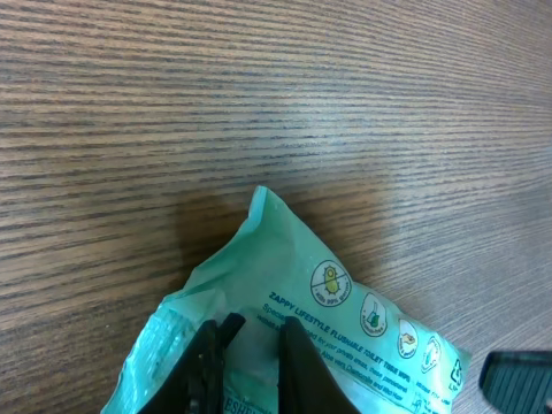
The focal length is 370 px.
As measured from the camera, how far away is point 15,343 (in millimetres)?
78

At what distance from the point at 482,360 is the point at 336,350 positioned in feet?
0.501

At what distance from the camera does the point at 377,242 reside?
151 millimetres

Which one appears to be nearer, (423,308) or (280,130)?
(280,130)

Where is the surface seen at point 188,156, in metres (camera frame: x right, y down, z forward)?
(-0.024, -0.014, 0.101)

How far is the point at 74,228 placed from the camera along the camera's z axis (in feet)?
0.278

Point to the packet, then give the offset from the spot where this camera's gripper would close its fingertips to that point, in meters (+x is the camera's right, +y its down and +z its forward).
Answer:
(344,305), offset (0.026, -0.007, 0.009)

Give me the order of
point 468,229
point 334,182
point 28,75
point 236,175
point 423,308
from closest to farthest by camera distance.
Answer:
point 28,75
point 236,175
point 334,182
point 423,308
point 468,229

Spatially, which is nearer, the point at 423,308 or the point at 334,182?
the point at 334,182

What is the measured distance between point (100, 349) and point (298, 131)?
86 millimetres

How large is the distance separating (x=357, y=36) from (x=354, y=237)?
0.245 ft

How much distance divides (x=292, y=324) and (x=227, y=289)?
0.059 ft

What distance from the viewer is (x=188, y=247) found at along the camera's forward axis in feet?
0.335

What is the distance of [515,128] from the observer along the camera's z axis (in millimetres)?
223

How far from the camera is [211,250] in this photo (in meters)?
0.107

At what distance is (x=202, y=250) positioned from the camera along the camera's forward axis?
0.344 feet

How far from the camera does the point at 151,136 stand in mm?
95

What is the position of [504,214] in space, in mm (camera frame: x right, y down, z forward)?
(129, 4, 219)
